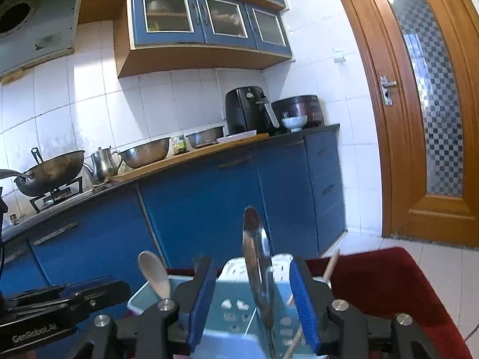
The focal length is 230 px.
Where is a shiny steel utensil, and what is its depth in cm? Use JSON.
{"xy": [255, 243], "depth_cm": 18.5}
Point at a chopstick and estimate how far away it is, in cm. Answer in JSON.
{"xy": [333, 261], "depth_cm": 16.9}
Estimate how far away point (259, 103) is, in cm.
111.1
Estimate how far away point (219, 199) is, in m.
0.804
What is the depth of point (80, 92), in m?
0.768
